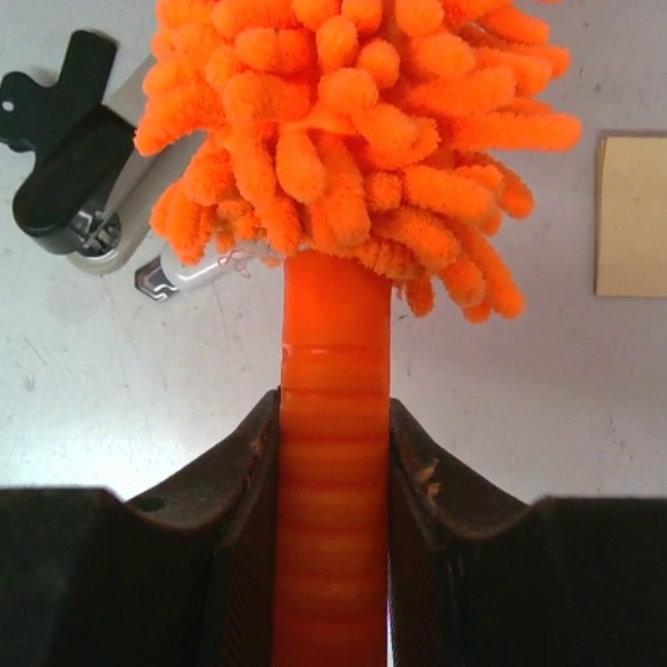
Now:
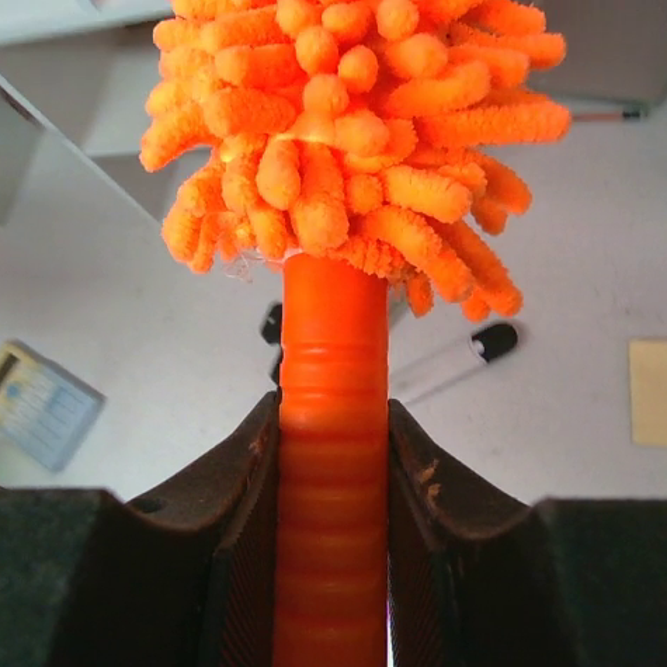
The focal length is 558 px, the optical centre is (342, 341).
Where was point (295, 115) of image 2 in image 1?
moved
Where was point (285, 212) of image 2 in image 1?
moved
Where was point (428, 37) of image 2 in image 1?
moved
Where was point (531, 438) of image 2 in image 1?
hidden
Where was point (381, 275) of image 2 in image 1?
moved
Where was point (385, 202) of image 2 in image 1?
moved
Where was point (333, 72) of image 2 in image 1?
moved
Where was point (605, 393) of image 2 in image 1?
[562, 221]
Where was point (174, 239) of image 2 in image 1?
moved
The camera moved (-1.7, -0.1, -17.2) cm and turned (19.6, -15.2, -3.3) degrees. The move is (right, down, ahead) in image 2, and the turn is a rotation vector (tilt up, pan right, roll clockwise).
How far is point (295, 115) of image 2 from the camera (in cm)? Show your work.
Same point in image 1: it moved, so can't triangulate
Estimated depth ~ 10.7 cm
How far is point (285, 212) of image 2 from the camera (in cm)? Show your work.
Same point in image 1: it moved, so can't triangulate
Estimated depth ~ 11.1 cm
